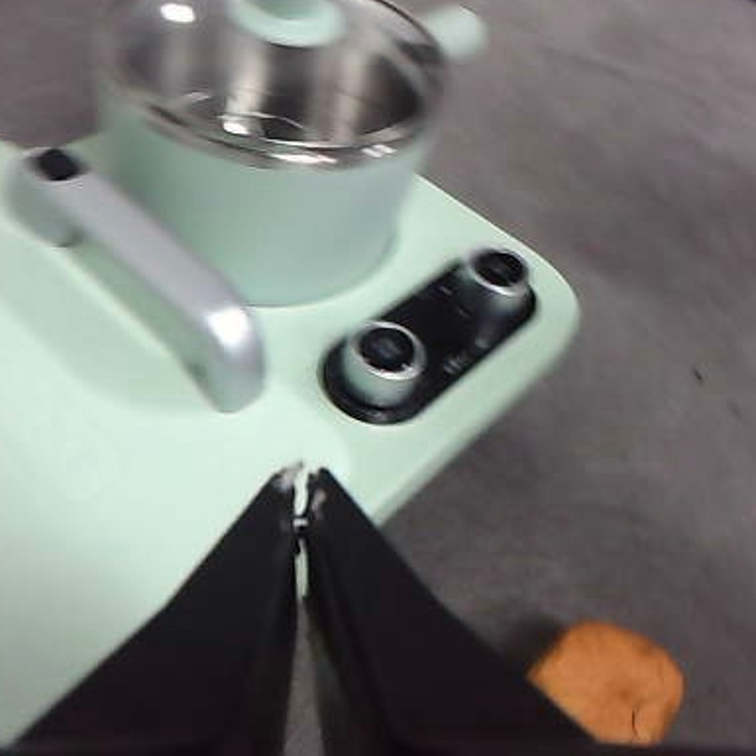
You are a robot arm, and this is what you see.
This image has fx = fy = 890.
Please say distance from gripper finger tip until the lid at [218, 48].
37.5 cm
